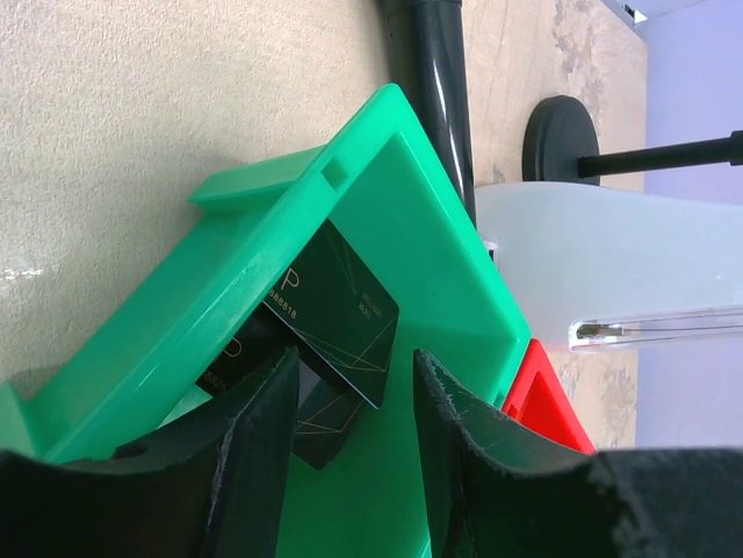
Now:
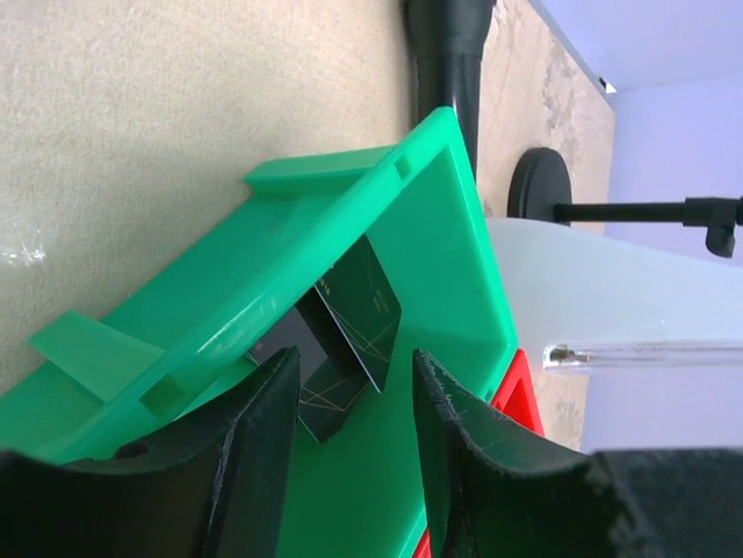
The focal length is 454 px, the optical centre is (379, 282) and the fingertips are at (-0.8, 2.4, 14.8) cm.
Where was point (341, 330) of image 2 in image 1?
[318, 353]
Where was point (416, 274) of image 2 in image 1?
[402, 270]
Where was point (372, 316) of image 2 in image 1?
[358, 326]
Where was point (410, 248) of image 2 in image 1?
[388, 241]
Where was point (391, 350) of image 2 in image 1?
[389, 356]
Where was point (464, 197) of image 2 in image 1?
[431, 185]
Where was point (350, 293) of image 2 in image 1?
[324, 307]
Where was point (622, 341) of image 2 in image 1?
[659, 311]
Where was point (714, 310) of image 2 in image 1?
out of view
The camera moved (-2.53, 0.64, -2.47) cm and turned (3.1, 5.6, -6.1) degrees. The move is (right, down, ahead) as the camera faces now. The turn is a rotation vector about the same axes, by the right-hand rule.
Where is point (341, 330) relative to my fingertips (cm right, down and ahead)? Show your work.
Same point in image 1: (318, 353)
Lens distortion: small
Without the rotation = (318, 353) rotated by (-3.1, -5.6, 6.1) degrees = (263, 370)
Parallax in x = 263 - 341 = -78 px
Pixels from centre = 263 - 379 = -116 px
Depth = (focal length * move right - pixels from centre * move ahead) / parallax = (454 * (-2.53) - (-116) * (-2.47)) / (-78) = (-1148.62 - 286.52) / (-78) = -1435.14 / (-78) = 18.4 cm
Right of the camera = (x - centre x) * depth / focal length = (341 - 379) * 18.4 / 454 = -1.5 cm
Down from the camera = (y - centre y) * depth / focal length = (330 - 282) * 18.4 / 454 = 1.9 cm
Offset = (right, down, depth) - fingertips = (-1.5, 1.9, 18.4) - (-0.8, 2.4, 14.8) = (-0.7, -0.5, 3.6) cm
Would the fingertips close on that exact spot? no
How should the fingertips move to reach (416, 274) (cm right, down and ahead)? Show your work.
Same point in image 1: (402, 270)
Lens distortion: small
Without the rotation = (402, 270) rotated by (-3.1, -5.6, 6.1) degrees = (358, 295)
Parallax in x = 358 - 416 = -58 px
Pixels from centre = 358 - 379 = -21 px
Depth = (focal length * move right - pixels from centre * move ahead) / parallax = (454 * (-2.53) - (-21) * (-2.47)) / (-58) = (-1148.62 - 51.87) / (-58) = -1200.49 / (-58) = 20.7 cm
Right of the camera = (x - centre x) * depth / focal length = (416 - 379) * 20.7 / 454 = 1.7 cm
Down from the camera = (y - centre y) * depth / focal length = (274 - 282) * 20.7 / 454 = -0.4 cm
Offset = (right, down, depth) - fingertips = (1.7, -0.4, 20.7) - (-0.8, 2.4, 14.8) = (2.5, -2.8, 5.9) cm
Would the fingertips close on that exact spot? no
